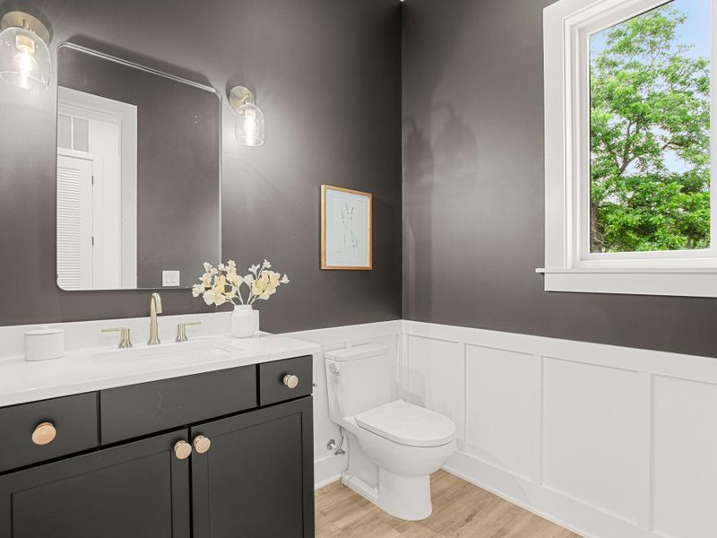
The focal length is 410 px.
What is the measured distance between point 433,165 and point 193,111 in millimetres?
1335

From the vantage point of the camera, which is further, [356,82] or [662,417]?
[356,82]

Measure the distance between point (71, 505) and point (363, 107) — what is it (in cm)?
221

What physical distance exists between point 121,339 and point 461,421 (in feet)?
5.74

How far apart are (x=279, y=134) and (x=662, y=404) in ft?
6.69

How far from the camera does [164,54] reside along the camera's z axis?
1.74 m

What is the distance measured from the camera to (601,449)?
1.78m

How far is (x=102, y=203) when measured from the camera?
1568mm

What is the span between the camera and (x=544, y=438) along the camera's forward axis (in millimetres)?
1968

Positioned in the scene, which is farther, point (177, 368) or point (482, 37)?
point (482, 37)

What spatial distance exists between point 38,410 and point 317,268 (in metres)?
1.38

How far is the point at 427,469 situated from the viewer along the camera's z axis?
72.5 inches

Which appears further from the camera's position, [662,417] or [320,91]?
[320,91]

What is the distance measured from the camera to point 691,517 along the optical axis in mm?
1552

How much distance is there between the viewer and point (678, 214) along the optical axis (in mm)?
1664

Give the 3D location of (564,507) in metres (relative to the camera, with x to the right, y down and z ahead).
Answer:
(0.94, 1.09, 1.89)

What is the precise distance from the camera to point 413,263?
102 inches

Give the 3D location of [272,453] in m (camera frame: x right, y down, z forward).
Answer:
(-0.29, 0.63, 1.42)

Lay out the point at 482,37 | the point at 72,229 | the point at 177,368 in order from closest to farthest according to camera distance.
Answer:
the point at 177,368, the point at 72,229, the point at 482,37

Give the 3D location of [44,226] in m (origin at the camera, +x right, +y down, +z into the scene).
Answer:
(-1.10, -0.15, 1.45)

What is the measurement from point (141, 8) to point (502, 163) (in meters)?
1.75

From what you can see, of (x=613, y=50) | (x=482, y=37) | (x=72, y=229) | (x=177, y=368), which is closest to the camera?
(x=177, y=368)

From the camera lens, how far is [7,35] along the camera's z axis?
130 centimetres
